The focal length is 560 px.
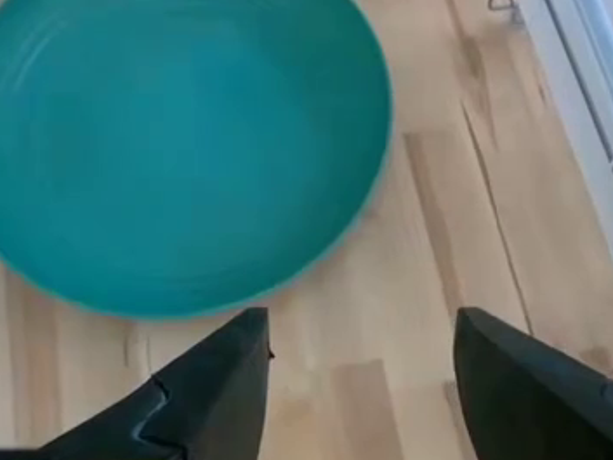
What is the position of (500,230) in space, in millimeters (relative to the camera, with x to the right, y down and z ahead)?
(120, 0, 343)

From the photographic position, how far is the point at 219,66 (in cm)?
36.6

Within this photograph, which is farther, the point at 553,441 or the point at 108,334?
the point at 108,334

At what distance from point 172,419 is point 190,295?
0.25 metres

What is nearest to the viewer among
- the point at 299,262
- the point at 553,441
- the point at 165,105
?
the point at 553,441

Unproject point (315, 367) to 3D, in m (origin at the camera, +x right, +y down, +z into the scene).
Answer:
(0.005, 0.078, 0.319)

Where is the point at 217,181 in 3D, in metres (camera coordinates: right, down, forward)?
(-0.053, -0.029, 0.344)

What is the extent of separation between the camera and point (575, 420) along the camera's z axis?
0.06 m

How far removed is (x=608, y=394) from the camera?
0.07 meters

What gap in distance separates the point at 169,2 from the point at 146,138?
0.09 metres

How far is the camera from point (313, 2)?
363mm

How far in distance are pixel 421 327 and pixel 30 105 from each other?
10.65 inches

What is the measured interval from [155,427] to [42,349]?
0.30 meters

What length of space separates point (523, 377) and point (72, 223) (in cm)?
30.6

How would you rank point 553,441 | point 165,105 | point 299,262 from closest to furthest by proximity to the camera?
point 553,441, point 299,262, point 165,105

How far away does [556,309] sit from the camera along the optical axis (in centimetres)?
32.7

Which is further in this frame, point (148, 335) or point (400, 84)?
point (400, 84)

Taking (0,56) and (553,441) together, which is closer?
(553,441)

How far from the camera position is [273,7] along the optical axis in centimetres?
37.3

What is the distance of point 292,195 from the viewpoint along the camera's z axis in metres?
0.34

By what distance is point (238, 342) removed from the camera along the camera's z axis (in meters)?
0.09

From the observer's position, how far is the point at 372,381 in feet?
1.04

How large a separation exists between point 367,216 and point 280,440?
0.14 m
